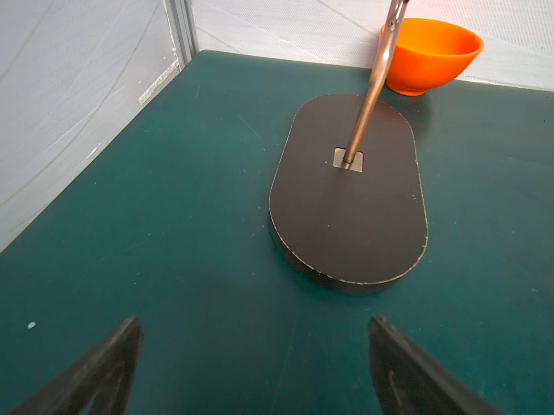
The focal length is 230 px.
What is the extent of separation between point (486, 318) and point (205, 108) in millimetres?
319

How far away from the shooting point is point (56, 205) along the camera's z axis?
19.5cm

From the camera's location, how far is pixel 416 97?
1.051 feet

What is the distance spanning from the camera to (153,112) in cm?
28.3

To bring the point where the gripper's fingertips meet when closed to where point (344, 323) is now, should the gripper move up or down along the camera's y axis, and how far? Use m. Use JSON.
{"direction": "down", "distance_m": 0.021}

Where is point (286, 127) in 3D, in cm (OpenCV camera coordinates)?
(1.0, -8.8, 27.0)

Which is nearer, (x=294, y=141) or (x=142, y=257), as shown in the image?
(x=142, y=257)

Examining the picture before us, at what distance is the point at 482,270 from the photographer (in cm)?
18.3

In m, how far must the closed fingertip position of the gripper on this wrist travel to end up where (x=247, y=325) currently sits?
0.059

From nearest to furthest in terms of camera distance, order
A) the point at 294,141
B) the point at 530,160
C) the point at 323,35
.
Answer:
1. the point at 294,141
2. the point at 530,160
3. the point at 323,35

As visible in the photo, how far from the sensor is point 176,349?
0.459 feet

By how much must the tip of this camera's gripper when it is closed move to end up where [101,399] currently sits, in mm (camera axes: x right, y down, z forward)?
(-51, 14, -21)

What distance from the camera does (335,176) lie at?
0.203m

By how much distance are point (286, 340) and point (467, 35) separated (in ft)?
1.277

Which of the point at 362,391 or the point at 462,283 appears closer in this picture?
the point at 362,391

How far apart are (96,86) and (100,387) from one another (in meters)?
0.303

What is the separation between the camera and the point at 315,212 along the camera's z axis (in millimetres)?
179

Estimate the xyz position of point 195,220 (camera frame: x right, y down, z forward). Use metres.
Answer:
(-0.069, 0.010, 0.191)

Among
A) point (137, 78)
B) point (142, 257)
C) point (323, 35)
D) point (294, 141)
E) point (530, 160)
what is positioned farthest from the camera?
point (323, 35)

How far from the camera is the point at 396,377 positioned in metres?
0.088

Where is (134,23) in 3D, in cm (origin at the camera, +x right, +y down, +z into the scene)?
(-19.3, -23.3, 29.0)

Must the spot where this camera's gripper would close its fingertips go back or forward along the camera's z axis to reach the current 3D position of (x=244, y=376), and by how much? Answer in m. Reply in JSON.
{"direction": "forward", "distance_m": 0.039}

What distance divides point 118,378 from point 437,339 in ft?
0.564

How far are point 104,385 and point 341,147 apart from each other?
0.720 feet

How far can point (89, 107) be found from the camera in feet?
0.805

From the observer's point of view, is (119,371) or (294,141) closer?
(119,371)

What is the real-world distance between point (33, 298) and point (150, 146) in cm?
15.9
